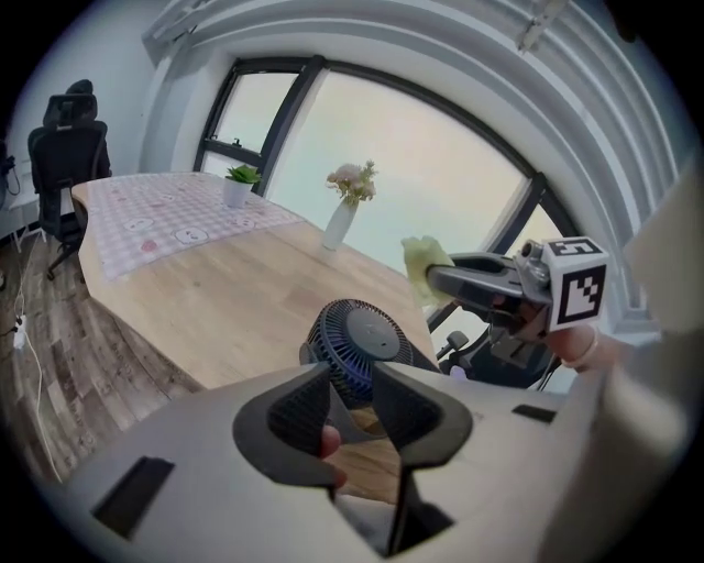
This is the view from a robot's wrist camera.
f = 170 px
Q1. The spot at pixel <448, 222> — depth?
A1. about 37.7 in

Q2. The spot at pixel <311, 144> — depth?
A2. about 37.7 in

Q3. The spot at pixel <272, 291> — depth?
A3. about 12.0 in

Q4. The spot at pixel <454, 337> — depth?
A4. about 27.0 in

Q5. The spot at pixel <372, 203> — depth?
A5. about 40.5 in

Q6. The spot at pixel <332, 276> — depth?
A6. about 18.2 in

